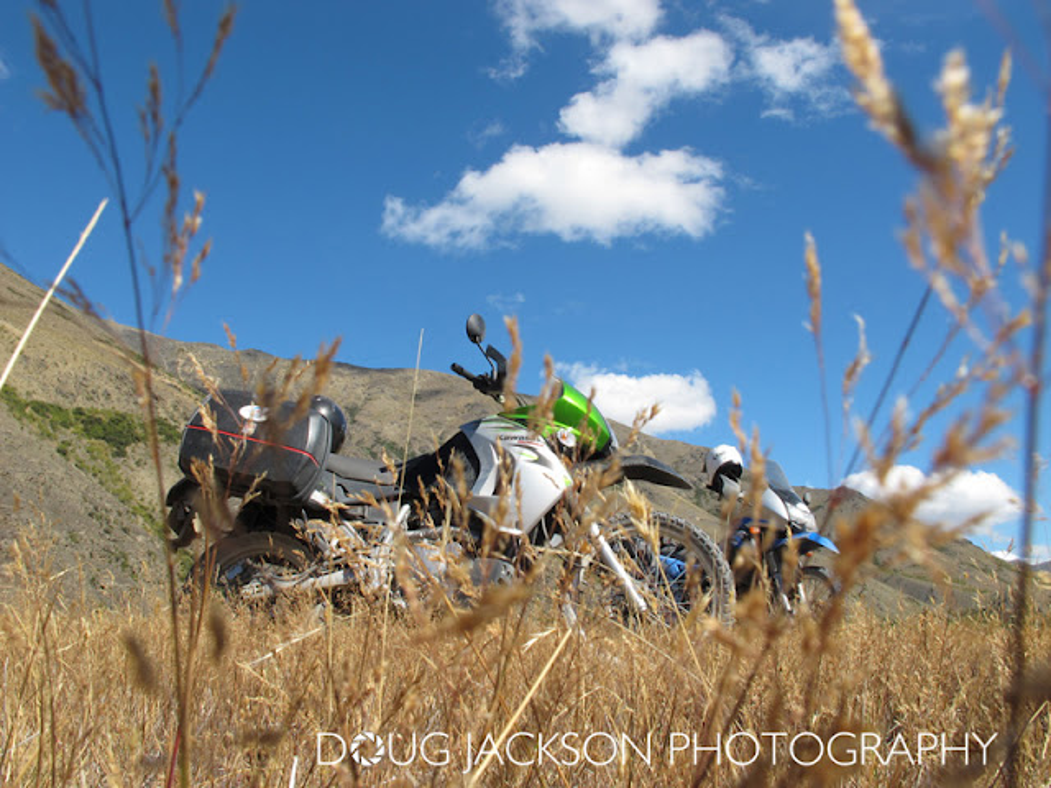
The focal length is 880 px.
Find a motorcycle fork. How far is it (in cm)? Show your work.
Position in the image: (616, 568)
Endpoints: (592, 524), (644, 611)
Span in the image = √((644 - 592)² + (611 - 524)²) = 101 px
Actual span ≈ 37.6 cm
Depth = focal length × actual span / span in the image = 880 × 37.6 / 101 = 327.6 cm
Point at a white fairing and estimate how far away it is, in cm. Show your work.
Position in the image: (526, 475)
Endpoints: (490, 417), (537, 522)
Span in the image = √((537 - 490)² + (522 - 417)²) = 115 px
Actual span ≈ 49.2 cm
Depth = focal length × actual span / span in the image = 880 × 49.2 / 115 = 376.5 cm
